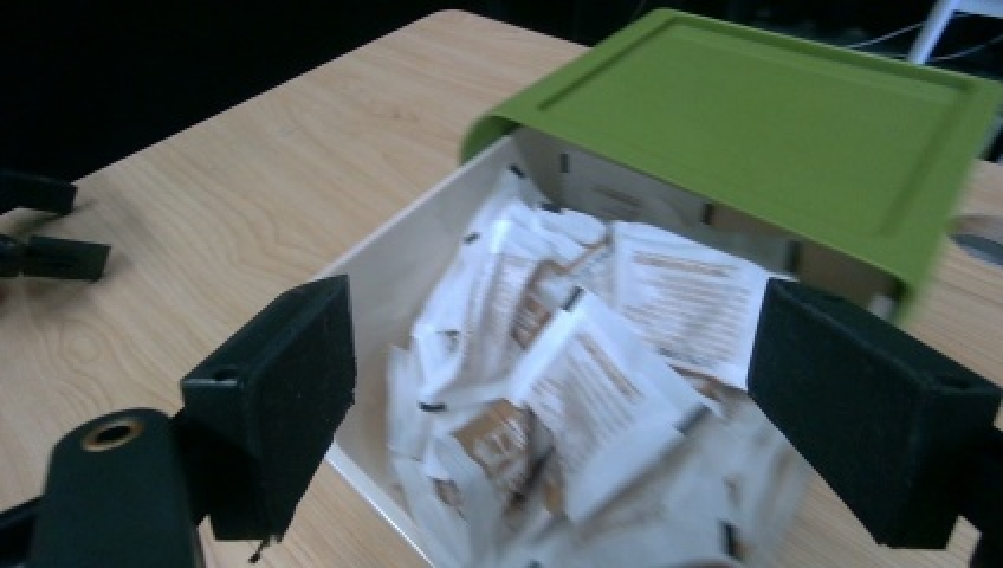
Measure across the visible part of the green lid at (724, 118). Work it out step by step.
True size ≈ 13.6 cm
Opposite edges: (562, 68), (957, 190)
Apparent size = √((957 - 562)² + (190 - 68)²) = 413 px
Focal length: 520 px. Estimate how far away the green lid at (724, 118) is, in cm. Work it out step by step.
Depth = focal length × true size / apparent size = 520 × 13.6 / 413 = 17.1 cm
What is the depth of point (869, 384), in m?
0.069
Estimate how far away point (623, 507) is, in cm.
13.8
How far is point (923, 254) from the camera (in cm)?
12.8
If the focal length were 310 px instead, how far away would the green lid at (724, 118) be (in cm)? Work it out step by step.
Depth = focal length × true size / apparent size = 310 × 13.6 / 413 = 10.2 cm
